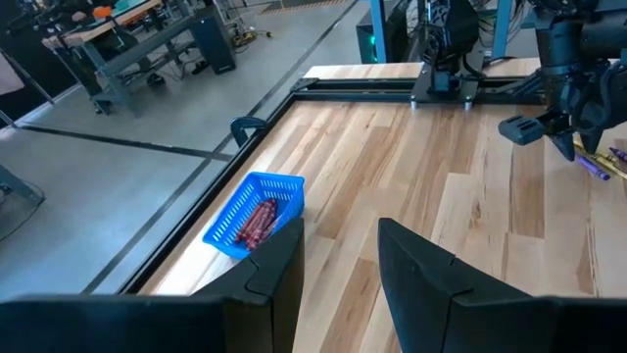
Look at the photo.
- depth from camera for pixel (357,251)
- As far as I can tell, pixel (357,251) is 0.46 m from the camera.
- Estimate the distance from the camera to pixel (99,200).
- From where the picture was taken, pixel (99,200) is about 2.35 m away.
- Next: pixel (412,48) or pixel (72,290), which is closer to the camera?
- When pixel (412,48) and pixel (72,290) are compared by distance to the camera, the closer is pixel (72,290).
